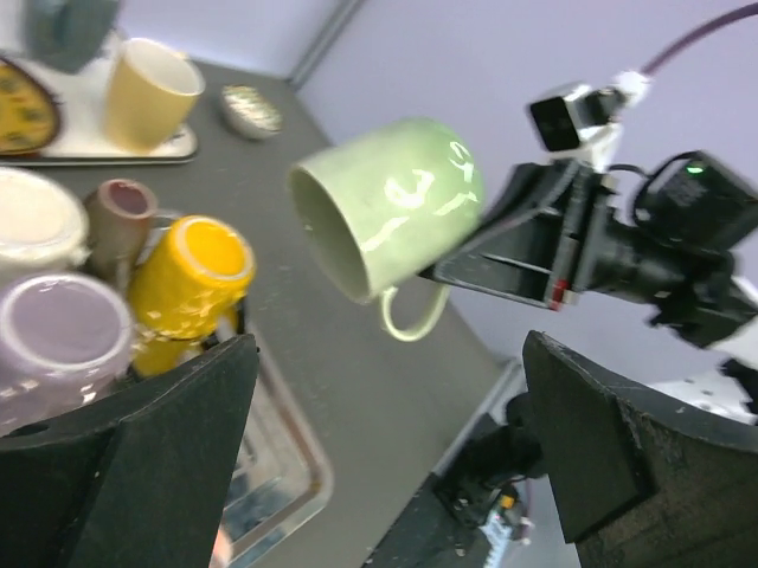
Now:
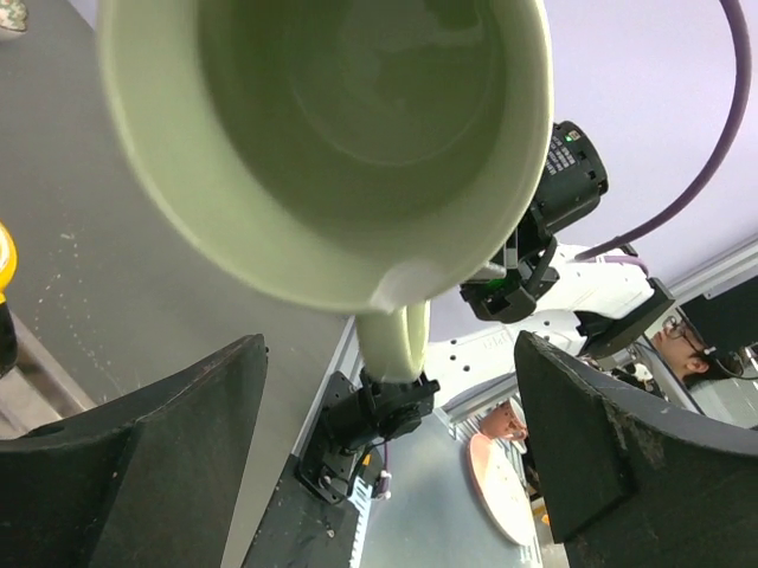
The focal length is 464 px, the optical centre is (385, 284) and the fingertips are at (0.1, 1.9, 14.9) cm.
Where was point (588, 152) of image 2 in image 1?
[719, 177]
